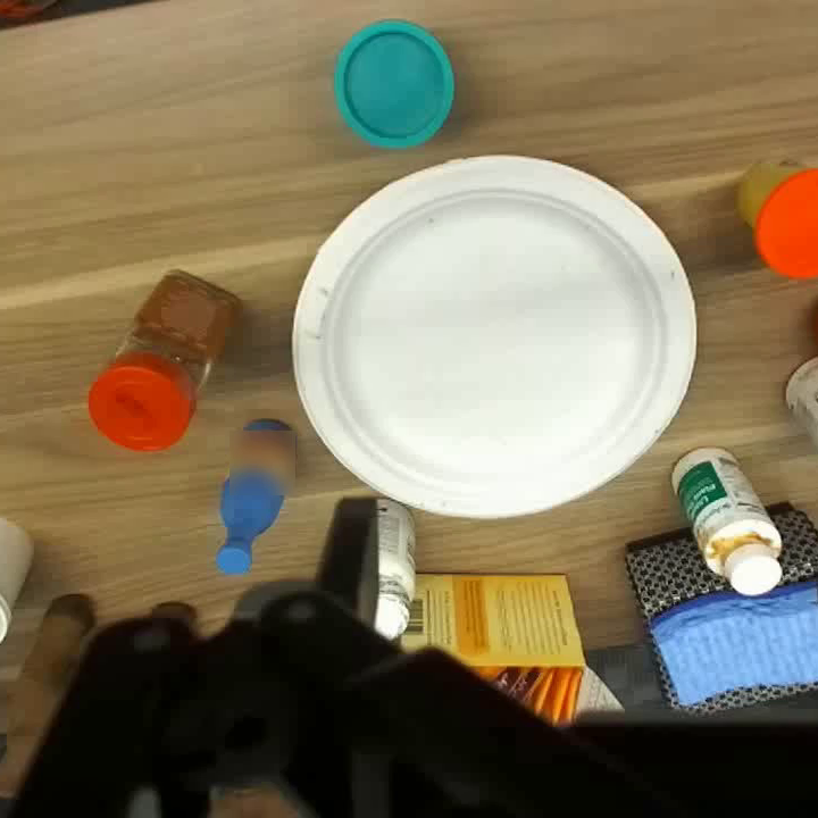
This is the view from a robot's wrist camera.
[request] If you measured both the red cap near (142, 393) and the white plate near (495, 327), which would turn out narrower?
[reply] red cap
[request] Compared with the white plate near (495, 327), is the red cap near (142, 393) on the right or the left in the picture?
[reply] left
